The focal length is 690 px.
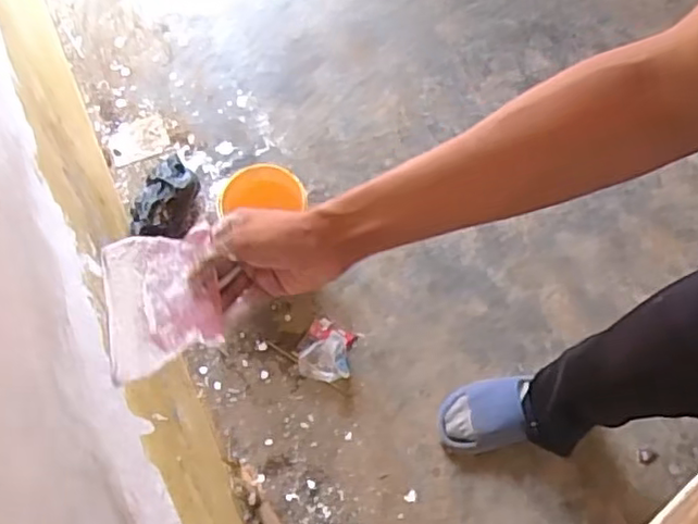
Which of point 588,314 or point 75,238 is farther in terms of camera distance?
point 588,314

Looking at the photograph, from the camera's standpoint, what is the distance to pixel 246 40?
1.57 m

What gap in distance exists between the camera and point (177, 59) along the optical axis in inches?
60.28

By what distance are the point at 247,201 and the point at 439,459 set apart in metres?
0.60

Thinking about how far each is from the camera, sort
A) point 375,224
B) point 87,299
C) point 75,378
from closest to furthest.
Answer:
point 375,224 → point 75,378 → point 87,299

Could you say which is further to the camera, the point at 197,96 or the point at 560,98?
the point at 197,96

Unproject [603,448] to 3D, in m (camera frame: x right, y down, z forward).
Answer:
(0.472, 0.345, 1.279)

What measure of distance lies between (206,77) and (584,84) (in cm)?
121.5

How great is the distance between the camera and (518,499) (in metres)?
1.24

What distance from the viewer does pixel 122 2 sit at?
5.105 feet

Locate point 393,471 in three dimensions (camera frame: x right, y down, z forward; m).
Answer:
(0.081, 0.385, 1.272)

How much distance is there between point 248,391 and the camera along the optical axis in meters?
1.31

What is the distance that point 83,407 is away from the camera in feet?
1.98

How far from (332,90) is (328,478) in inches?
32.23

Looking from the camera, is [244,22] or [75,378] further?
[244,22]

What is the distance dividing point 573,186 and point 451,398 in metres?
0.88

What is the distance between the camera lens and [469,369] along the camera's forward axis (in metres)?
1.34

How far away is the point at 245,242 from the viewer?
1.724ft

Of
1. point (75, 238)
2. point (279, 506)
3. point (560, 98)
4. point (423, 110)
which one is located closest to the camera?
point (560, 98)

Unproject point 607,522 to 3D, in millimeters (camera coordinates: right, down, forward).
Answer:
(468, 472, 1252)

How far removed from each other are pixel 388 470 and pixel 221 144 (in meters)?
0.75

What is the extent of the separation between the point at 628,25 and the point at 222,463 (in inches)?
52.19

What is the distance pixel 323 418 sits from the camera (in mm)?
1290
